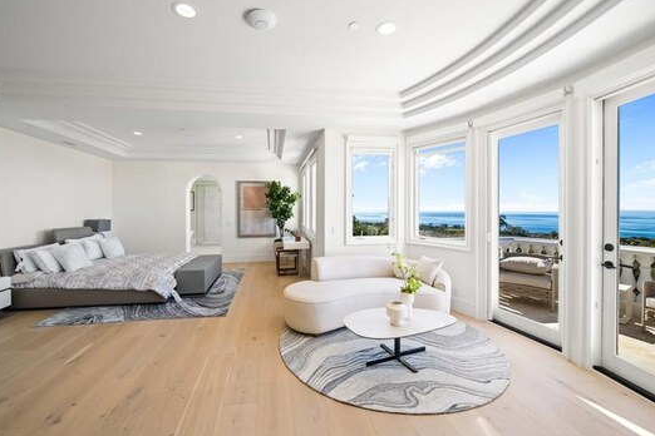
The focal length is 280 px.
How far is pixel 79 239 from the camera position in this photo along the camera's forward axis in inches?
190

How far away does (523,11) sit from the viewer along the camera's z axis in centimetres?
210

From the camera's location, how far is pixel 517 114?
3.13 m

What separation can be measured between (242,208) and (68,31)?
17.1ft

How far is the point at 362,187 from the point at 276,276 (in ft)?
9.03

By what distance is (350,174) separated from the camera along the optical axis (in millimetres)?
4260

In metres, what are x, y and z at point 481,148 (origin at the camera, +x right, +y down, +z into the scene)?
(1.91, -0.88, 3.57)

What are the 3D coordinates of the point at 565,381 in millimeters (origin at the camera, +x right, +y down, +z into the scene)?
(1903, 1313, 2366)

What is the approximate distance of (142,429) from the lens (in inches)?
68.5

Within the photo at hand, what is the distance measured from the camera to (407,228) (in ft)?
14.5

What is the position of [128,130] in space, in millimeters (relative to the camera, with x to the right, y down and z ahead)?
(-3651, -1602, 4897)

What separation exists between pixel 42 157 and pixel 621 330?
7963 millimetres

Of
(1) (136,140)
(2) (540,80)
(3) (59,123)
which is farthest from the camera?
(1) (136,140)

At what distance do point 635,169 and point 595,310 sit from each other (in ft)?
3.99

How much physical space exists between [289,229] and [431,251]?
14.1 feet

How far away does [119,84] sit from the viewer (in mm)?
2999

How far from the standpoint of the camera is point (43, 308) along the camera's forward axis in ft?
12.3

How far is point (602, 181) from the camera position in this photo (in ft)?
8.28

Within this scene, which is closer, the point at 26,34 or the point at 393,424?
the point at 393,424

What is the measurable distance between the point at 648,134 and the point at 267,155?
6050 millimetres

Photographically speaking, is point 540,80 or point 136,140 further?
point 136,140

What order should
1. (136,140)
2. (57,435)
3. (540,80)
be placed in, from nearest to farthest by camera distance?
1. (57,435)
2. (540,80)
3. (136,140)

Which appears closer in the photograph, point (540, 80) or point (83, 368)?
point (83, 368)
